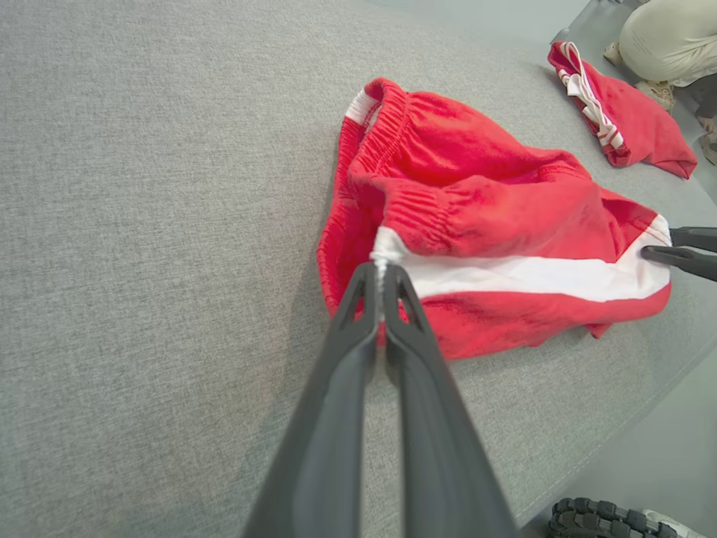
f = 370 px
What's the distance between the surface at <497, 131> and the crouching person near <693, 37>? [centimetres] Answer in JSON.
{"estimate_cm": 230.2}
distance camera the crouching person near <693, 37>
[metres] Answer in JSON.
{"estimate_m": 1.591}
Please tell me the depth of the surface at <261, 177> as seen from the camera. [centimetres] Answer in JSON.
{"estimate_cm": 20.2}
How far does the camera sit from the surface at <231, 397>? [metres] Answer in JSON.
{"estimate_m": 0.156}
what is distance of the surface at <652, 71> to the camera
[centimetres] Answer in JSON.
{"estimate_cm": 178.5}
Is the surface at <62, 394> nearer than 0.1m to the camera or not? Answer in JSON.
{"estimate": false}
